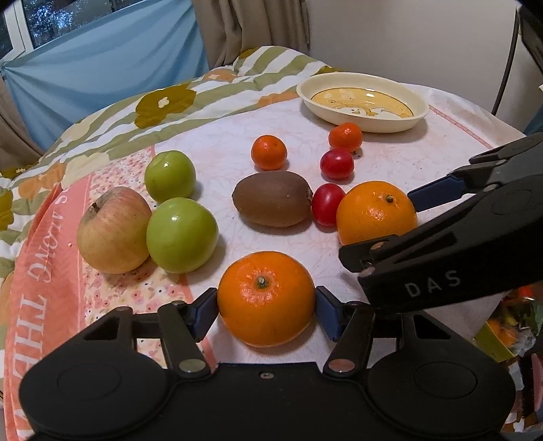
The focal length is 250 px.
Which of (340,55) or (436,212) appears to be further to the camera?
(340,55)

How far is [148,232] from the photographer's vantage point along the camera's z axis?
0.167m

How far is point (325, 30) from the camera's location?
40.96 inches

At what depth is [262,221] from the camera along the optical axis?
200 millimetres

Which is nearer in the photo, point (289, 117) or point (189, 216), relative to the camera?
point (189, 216)

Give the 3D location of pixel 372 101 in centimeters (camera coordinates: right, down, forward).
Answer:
(17.0, -21.7, 34.2)

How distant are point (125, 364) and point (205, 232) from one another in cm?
12.8

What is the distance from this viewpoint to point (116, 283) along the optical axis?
19.3cm

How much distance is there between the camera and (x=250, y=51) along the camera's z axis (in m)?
1.023

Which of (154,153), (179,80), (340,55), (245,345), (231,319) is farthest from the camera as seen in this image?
(179,80)

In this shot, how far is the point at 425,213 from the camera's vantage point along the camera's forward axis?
0.203 meters

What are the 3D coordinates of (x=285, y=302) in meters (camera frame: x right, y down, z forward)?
(0.009, 0.033, 0.125)

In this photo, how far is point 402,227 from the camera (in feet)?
0.486

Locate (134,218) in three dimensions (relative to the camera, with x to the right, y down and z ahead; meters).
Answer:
(-0.101, -0.013, 0.173)

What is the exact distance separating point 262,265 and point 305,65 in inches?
44.88

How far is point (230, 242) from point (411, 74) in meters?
1.129

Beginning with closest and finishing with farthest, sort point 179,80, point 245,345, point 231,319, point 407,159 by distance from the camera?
point 231,319
point 245,345
point 407,159
point 179,80

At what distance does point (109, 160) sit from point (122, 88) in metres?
0.814

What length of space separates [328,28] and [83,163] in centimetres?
136.3

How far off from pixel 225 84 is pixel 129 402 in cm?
97.1

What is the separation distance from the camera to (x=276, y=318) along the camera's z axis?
0.404ft

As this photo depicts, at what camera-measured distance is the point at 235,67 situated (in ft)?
3.586

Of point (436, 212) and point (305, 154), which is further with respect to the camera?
point (305, 154)
